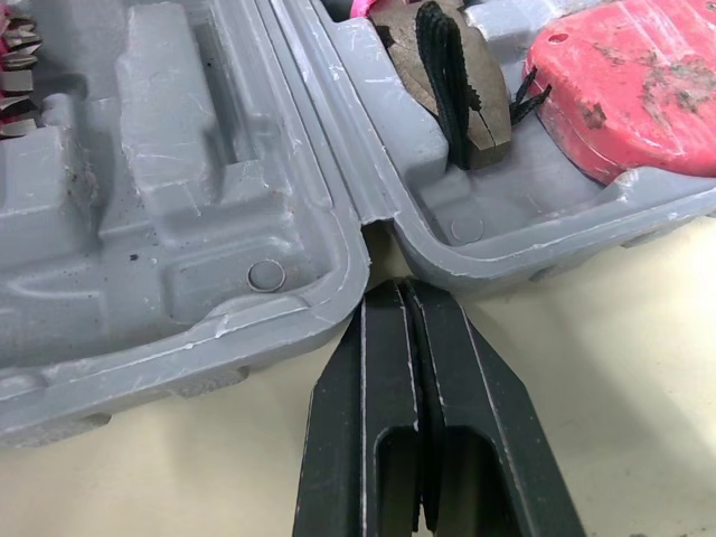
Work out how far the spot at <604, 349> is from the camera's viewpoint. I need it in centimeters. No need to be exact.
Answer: 10cm
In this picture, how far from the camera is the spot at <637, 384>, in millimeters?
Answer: 99mm
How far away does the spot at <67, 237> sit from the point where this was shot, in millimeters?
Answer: 90mm
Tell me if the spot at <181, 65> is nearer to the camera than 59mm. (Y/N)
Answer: N
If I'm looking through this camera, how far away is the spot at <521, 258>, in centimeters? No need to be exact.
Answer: 8cm
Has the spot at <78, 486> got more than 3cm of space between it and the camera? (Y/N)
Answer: Y
